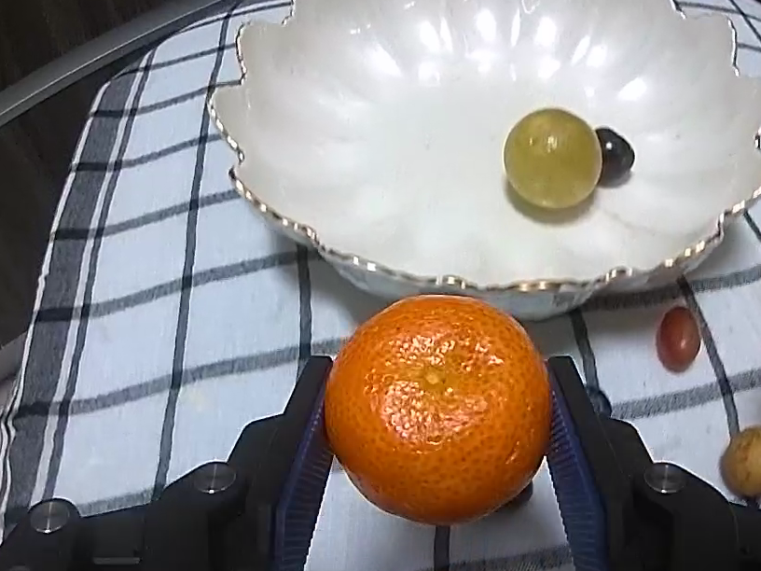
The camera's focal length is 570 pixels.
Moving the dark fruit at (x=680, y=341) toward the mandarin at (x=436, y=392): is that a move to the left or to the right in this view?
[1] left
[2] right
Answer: 1
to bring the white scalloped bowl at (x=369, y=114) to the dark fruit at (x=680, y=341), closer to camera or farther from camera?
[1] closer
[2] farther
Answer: 1
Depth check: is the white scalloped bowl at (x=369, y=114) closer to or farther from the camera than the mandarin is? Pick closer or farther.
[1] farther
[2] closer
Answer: 1
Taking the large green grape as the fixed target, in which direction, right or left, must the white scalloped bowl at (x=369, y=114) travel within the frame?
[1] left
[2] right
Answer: 2
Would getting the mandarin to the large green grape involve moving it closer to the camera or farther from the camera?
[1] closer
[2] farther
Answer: 2
